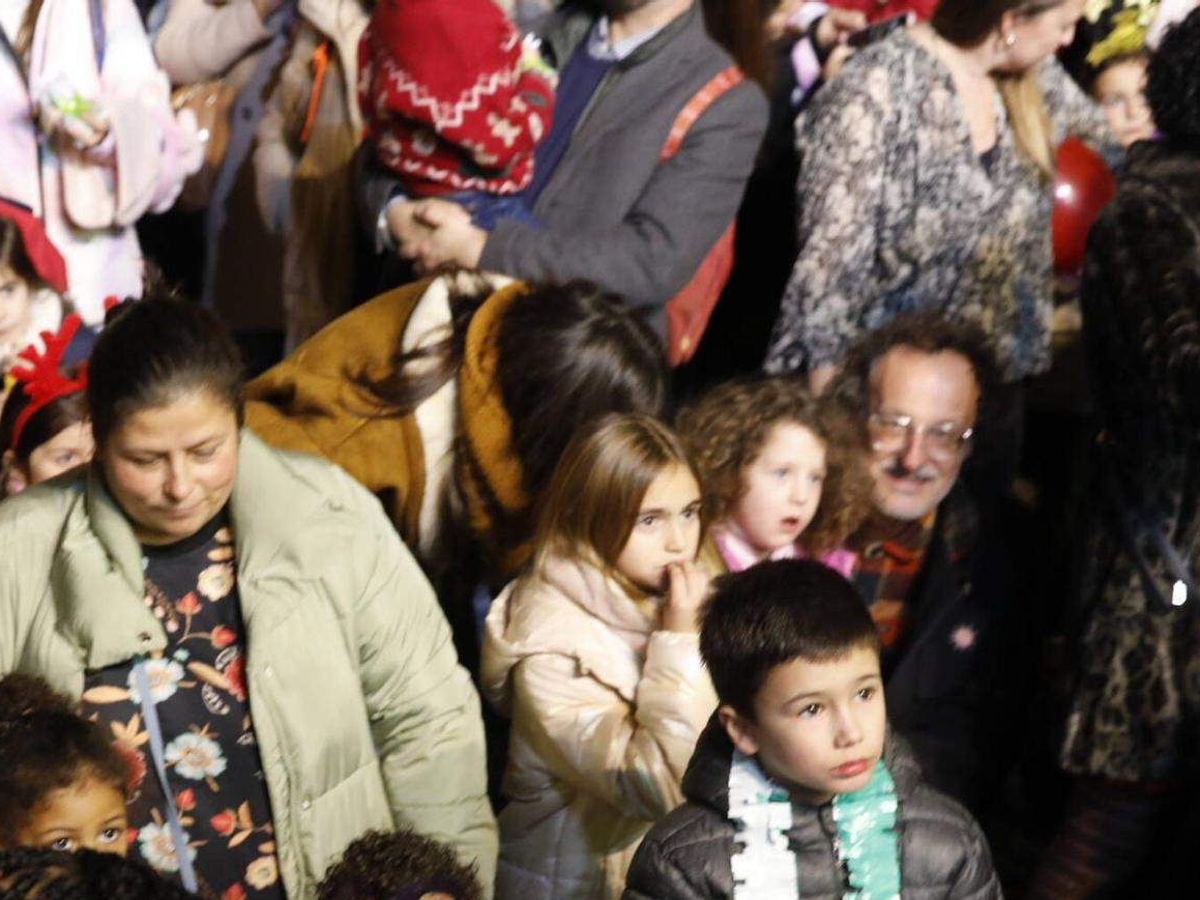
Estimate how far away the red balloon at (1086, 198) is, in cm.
543.0
